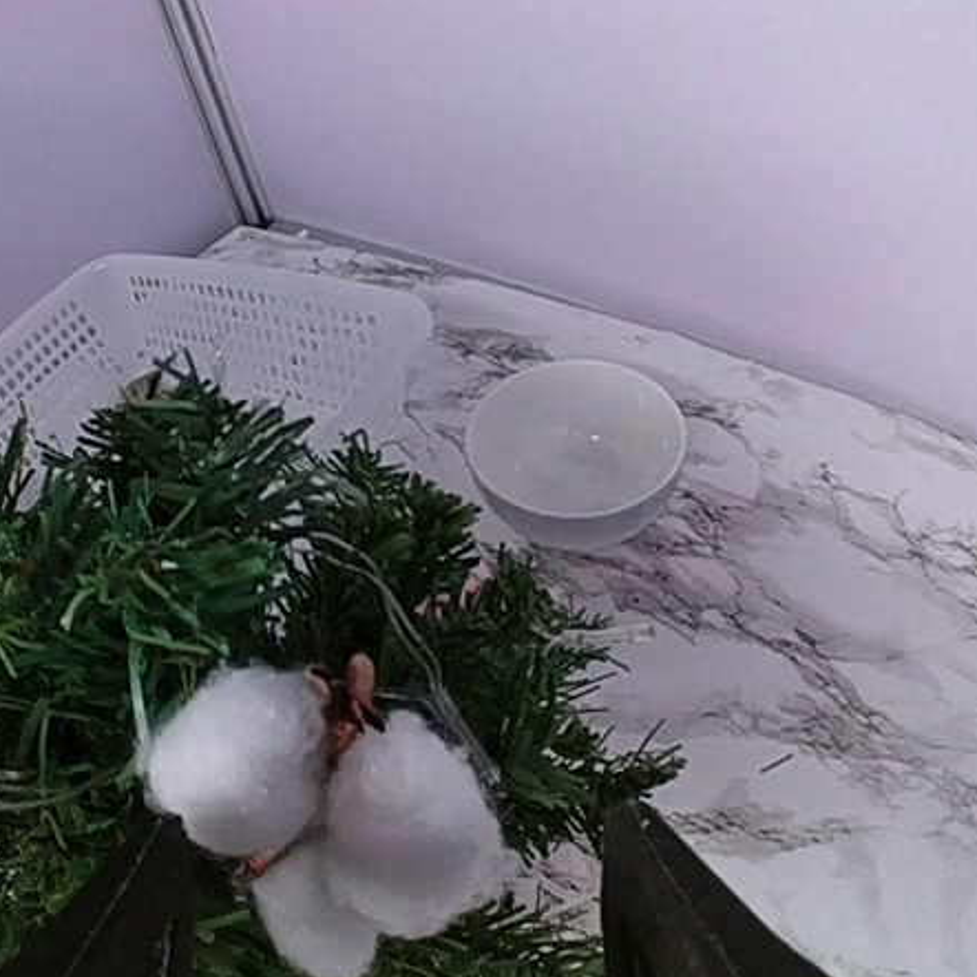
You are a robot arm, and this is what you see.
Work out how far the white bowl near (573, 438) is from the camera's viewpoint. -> 43.8 centimeters
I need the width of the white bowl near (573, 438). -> 11.5 centimeters
